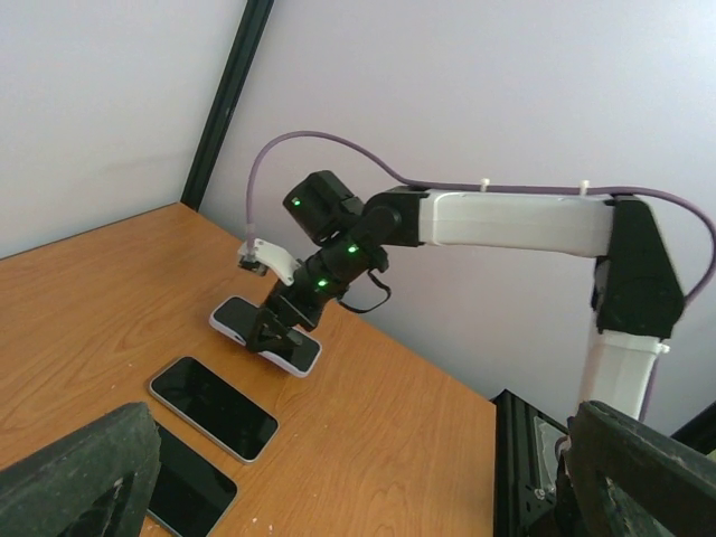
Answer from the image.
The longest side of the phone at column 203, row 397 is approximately 14.6 cm.
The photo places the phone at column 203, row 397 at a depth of 50.5 cm.
